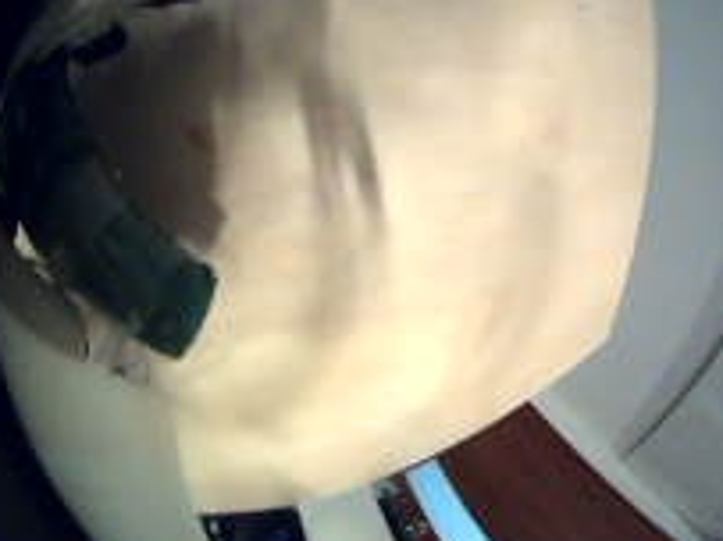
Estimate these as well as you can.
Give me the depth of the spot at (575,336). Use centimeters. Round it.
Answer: 19 centimeters, roughly.
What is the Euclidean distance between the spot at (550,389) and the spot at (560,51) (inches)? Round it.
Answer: 63 inches or so.
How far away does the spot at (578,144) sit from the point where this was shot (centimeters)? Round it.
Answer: Maybe 10 centimeters.
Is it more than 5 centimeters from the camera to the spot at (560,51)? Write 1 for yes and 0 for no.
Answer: 1
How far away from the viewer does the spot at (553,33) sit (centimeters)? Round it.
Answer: The depth is 7 centimeters.
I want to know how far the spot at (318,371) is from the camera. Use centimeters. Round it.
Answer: Estimated at 14 centimeters.
